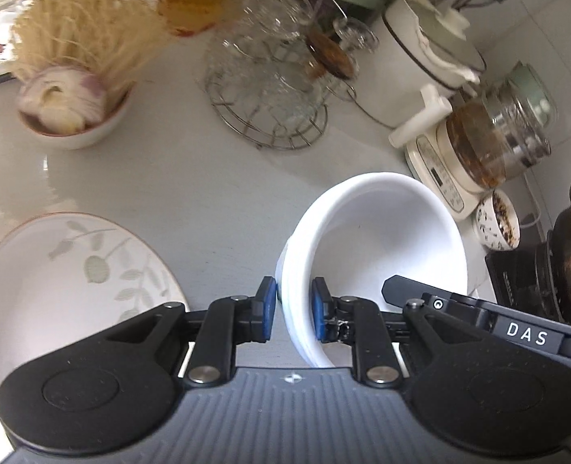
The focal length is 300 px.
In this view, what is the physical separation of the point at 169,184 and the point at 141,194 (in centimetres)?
3.0

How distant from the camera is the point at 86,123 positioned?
18.6 centimetres

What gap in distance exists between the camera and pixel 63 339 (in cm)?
18.7

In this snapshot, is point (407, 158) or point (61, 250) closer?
point (61, 250)

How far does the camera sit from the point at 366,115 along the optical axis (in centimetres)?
44.8

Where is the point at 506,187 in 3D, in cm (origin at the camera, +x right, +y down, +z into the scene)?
(59.4, -11.0, 65.5)

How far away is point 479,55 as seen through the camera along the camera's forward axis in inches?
13.47

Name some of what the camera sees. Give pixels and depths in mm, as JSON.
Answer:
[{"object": "kettle", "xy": [493, 137], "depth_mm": 369}, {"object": "pale speckled counter", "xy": [198, 194], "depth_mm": 288}, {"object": "leaf-patterned plate", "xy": [64, 279], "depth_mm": 199}]

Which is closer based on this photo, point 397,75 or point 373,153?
point 397,75

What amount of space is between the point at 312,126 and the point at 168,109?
184 mm

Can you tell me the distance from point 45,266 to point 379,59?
0.463 m

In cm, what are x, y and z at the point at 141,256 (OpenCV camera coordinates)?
(-10.8, 1.9, 21.1)

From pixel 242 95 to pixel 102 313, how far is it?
27.2 cm

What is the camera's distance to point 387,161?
1.422 feet

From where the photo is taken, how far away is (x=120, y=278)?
0.219 metres

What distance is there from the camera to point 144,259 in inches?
8.32

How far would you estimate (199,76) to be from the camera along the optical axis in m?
0.328

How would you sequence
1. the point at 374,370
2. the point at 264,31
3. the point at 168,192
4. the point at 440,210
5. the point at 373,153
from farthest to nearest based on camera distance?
the point at 373,153 > the point at 168,192 > the point at 264,31 > the point at 440,210 > the point at 374,370
